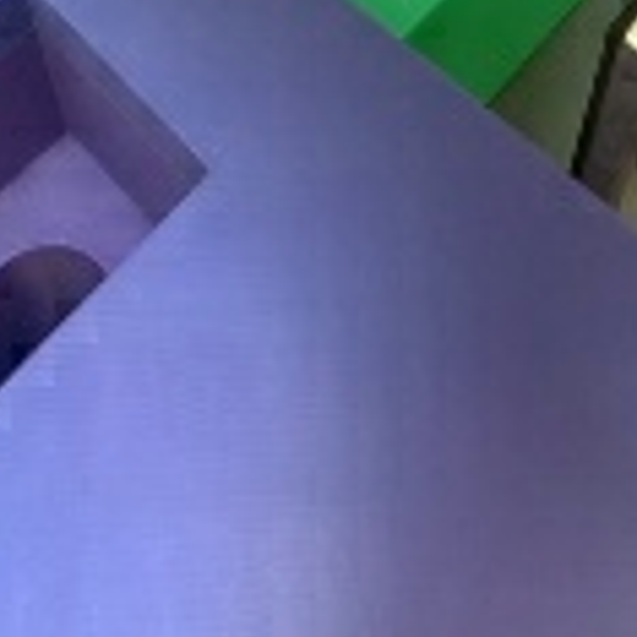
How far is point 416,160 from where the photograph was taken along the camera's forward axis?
0.277 ft

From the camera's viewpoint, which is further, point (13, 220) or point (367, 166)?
point (13, 220)

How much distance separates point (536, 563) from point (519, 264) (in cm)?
2.1

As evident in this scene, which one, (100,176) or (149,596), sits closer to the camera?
(149,596)

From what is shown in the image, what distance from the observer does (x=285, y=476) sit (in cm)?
7.1

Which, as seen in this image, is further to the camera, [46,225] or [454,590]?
[46,225]

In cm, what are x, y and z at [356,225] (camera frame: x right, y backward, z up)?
(0.4, -8.1, 0.7)

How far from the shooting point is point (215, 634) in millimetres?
66

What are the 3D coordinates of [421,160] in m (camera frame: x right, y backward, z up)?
(0.010, -0.084, 0.012)

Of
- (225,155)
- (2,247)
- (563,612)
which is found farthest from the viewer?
(2,247)

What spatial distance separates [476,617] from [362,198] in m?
0.03

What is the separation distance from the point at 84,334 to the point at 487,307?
3.6 cm

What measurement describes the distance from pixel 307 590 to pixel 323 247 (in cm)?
2.5

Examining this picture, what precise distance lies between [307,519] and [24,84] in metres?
0.06

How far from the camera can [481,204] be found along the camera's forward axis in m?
0.08

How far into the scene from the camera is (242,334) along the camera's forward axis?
77 millimetres

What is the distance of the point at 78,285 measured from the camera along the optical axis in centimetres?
11.1

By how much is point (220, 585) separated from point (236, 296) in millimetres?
20

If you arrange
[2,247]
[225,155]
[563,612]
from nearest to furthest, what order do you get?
[563,612], [225,155], [2,247]

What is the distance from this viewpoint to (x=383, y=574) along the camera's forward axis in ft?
0.22

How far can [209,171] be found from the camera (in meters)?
0.09

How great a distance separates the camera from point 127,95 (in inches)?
3.64

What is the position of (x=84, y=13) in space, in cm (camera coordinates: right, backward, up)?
(-2.7, -9.6, 2.6)
